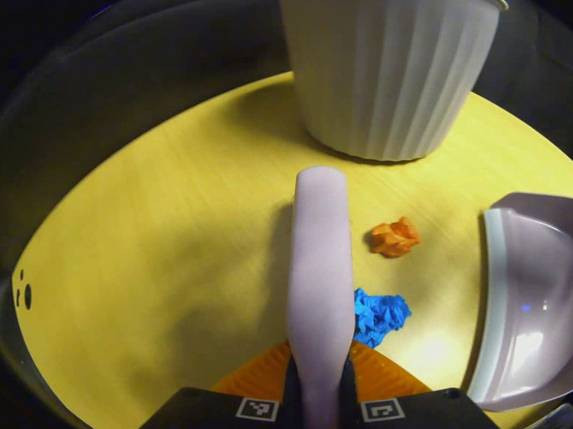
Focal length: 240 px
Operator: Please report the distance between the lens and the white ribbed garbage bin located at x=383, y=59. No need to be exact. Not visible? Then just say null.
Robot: 4 inches.
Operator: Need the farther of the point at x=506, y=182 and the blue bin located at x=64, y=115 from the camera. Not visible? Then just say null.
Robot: null
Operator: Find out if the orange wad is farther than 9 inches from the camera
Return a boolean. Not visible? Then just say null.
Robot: False.
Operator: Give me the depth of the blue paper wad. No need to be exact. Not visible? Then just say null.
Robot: 5 inches.
